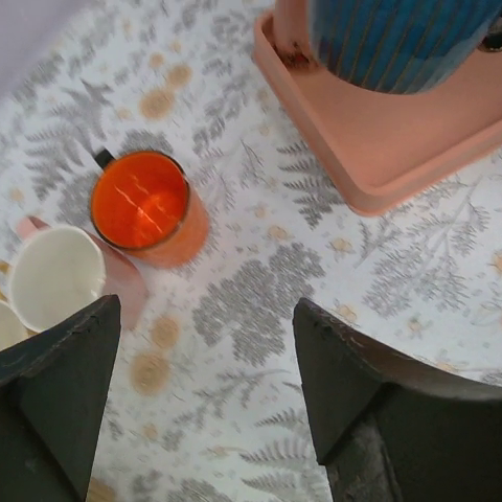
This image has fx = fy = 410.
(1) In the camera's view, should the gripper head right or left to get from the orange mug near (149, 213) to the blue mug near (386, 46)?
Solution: right
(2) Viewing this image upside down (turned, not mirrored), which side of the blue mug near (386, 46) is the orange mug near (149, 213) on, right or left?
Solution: right
